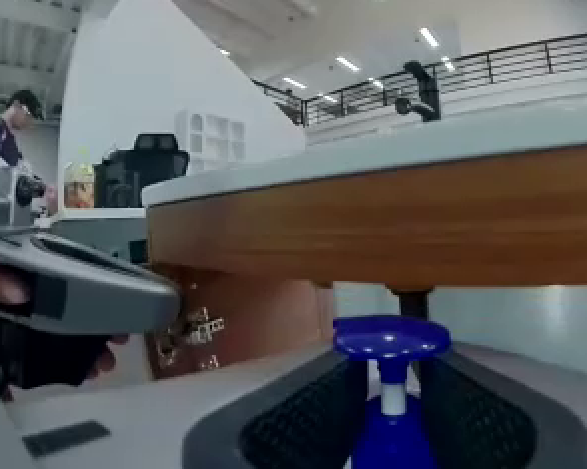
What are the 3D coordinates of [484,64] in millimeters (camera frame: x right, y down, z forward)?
(3702, -3508, 4665)

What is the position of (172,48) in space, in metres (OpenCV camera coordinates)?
(-1.802, -2.422, 3.797)

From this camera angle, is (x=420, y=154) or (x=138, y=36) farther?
(x=138, y=36)

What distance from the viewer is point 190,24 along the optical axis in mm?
3981

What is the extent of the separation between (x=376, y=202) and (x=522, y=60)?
22.035ft

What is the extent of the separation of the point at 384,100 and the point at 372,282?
7.339 m

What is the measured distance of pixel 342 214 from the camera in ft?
0.640

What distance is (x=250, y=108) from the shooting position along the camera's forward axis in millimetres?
4909

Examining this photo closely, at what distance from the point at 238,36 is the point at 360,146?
32.901ft

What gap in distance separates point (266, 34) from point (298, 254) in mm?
10140

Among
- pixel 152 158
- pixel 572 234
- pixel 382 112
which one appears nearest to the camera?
pixel 572 234

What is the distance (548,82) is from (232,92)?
5653 millimetres

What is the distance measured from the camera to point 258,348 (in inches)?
21.08

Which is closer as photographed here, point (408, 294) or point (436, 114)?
point (408, 294)

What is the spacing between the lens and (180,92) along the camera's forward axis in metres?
3.950

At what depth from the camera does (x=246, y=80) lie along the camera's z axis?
4844mm

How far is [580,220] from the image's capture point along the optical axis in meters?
0.098

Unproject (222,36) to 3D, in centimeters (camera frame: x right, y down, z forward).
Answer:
(-239.7, -557.7, 801.9)

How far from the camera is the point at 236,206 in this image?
27.3cm

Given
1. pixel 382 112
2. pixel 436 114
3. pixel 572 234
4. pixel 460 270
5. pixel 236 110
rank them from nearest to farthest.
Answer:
1. pixel 572 234
2. pixel 460 270
3. pixel 436 114
4. pixel 236 110
5. pixel 382 112

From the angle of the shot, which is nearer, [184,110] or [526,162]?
[526,162]

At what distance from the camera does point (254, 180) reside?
25.5cm

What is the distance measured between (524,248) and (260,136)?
5.287 metres
